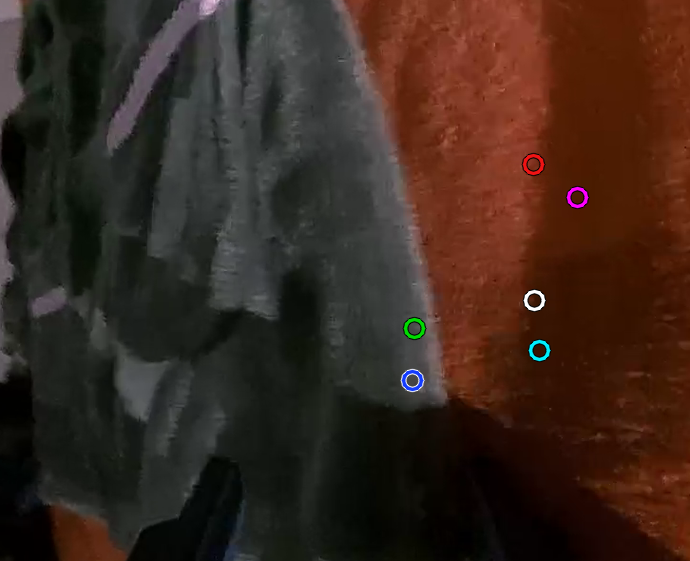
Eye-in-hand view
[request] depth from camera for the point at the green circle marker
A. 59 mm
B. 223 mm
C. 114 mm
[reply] C
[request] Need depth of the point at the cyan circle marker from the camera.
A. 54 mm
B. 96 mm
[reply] B
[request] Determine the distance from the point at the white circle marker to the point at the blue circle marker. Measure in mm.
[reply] 30 mm
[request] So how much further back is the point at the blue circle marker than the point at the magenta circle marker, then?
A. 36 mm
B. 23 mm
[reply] B
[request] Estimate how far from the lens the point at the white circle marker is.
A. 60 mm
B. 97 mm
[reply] B
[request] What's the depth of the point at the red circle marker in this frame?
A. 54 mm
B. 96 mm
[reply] B
